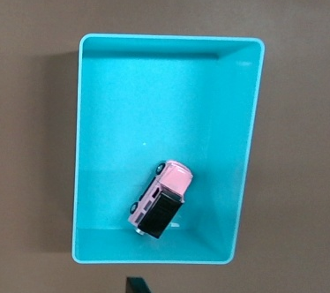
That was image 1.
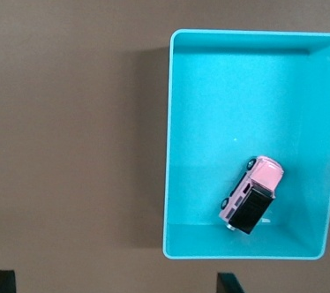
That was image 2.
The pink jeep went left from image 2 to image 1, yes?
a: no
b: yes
b
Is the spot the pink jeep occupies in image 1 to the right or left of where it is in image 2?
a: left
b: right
a
